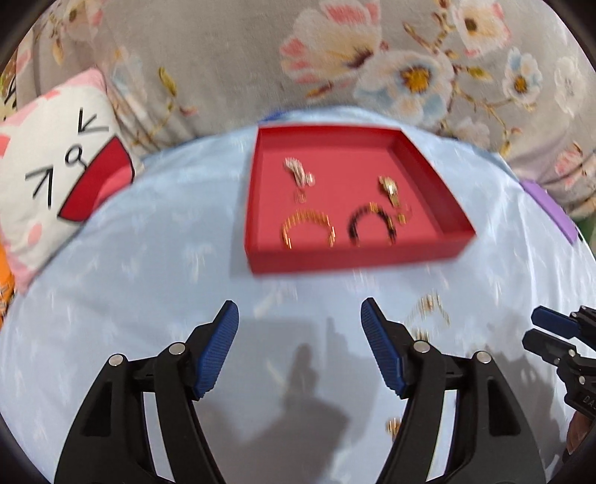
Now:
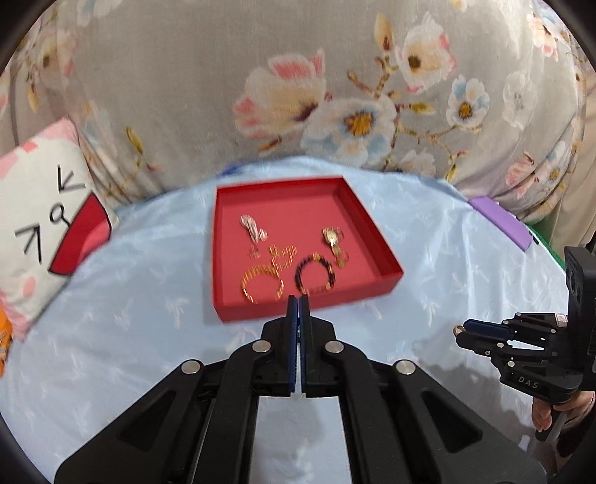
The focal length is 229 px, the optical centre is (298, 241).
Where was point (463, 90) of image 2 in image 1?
[518, 63]
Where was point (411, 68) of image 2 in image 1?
[468, 30]
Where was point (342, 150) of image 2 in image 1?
[397, 106]
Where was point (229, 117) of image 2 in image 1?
[275, 58]
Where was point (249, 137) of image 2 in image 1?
[296, 81]
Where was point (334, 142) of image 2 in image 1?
[389, 95]
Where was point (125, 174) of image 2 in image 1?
[155, 119]
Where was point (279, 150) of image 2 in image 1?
[329, 98]
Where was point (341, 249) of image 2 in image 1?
[402, 202]
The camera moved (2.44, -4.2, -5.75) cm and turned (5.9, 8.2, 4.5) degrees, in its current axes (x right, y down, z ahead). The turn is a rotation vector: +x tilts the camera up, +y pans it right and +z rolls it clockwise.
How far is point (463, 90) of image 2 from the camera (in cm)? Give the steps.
Match in image 1: (518, 63)
Lens distortion: too large to triangulate
Depth: about 35.3 cm
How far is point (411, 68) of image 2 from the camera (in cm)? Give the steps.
Match in image 1: (468, 30)
Lens distortion: too large to triangulate
Depth: about 32.8 cm
